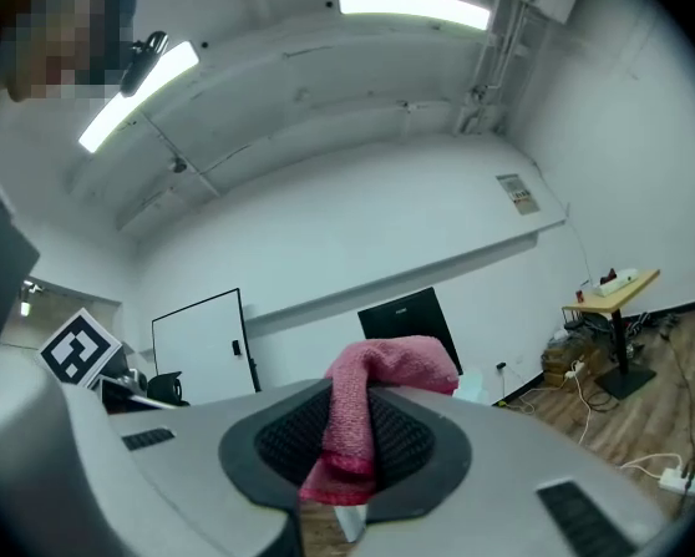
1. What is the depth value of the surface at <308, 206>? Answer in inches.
Approximately 65.9 in.
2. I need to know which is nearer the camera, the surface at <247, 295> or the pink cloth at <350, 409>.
The pink cloth at <350, 409>.
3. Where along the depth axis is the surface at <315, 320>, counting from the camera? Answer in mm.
Approximately 1513 mm.
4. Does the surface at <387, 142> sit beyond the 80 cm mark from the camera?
Yes.
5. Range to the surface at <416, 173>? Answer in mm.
Approximately 1687 mm.
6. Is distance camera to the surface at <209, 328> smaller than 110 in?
Yes.
